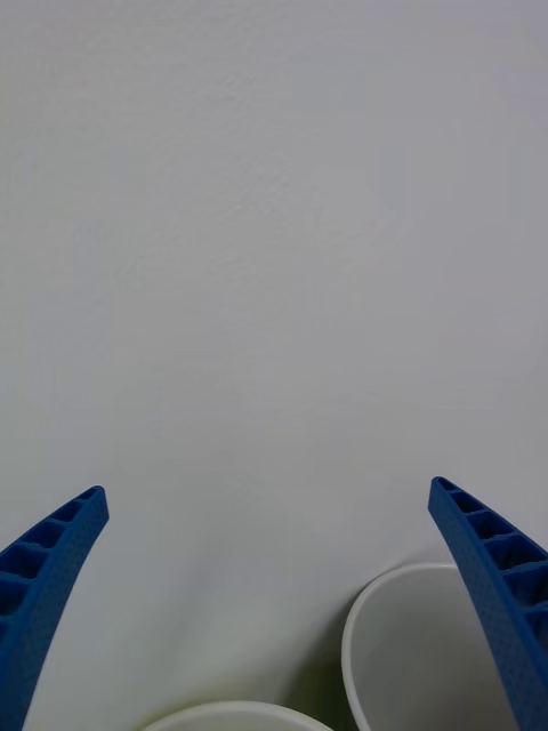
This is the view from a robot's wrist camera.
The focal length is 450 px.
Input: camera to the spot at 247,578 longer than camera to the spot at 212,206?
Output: Yes
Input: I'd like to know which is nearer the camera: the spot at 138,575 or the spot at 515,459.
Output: It's the spot at 138,575.
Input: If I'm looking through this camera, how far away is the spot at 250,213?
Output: 8.2 inches or so.
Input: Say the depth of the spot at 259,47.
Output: The camera is 7.5 inches from the spot at 259,47.
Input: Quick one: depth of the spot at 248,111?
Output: Depth: 7.7 inches.
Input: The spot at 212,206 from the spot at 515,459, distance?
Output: It comes to 16.3 inches.
